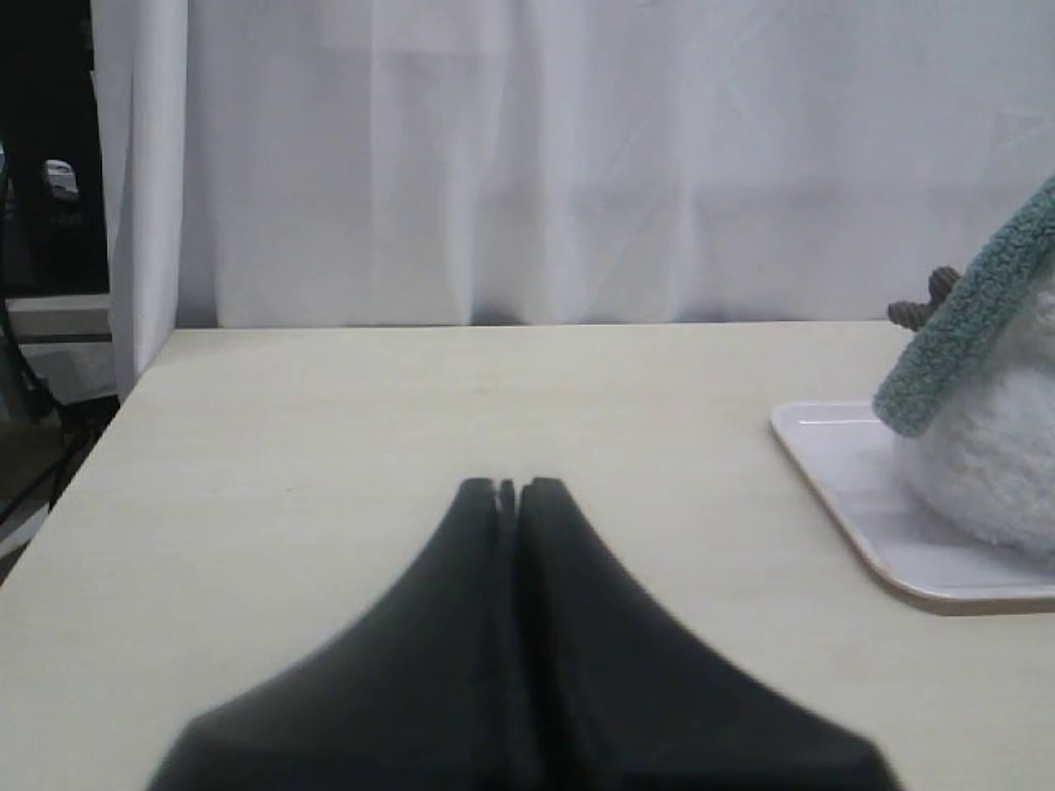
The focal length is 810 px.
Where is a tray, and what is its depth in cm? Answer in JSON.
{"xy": [856, 510], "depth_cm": 48.4}
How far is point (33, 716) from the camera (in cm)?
34.3
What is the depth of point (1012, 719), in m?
0.353
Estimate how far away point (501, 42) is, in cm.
61.1
